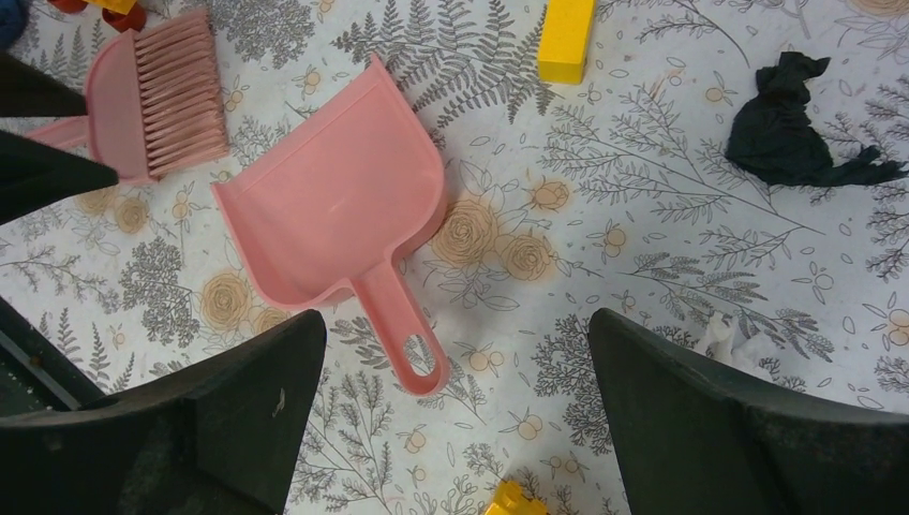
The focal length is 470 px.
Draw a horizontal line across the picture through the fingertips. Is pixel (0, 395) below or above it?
Below
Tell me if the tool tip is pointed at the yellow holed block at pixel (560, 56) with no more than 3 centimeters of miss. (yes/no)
No
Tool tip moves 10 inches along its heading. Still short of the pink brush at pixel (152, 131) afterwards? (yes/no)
No
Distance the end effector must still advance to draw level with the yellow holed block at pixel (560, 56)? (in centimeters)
Approx. 17.0 centimeters
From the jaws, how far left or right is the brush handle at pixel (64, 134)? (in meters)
Left: 0.308 meters
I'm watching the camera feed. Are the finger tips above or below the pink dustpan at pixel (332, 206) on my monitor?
Below
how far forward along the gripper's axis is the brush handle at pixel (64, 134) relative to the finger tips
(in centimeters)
Approx. 22.5 centimeters
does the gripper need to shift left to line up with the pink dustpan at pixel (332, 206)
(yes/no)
Yes
